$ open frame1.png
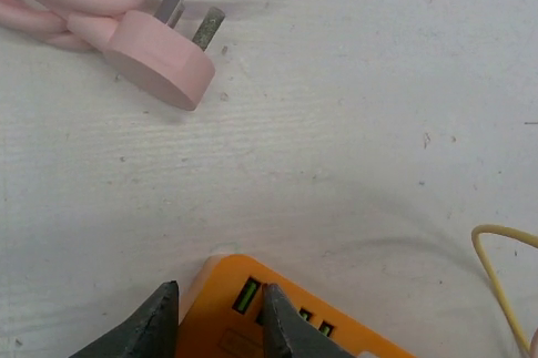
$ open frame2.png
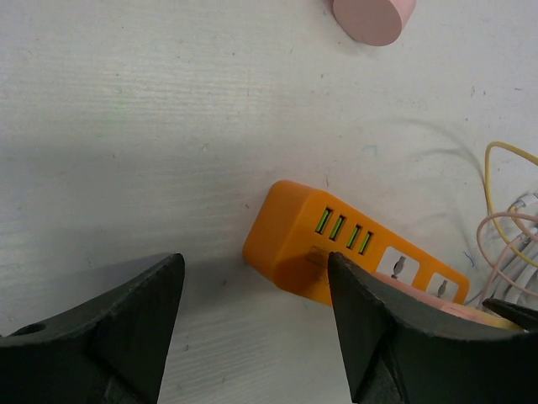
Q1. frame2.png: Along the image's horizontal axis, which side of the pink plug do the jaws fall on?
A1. Left

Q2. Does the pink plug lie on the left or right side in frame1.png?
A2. Left

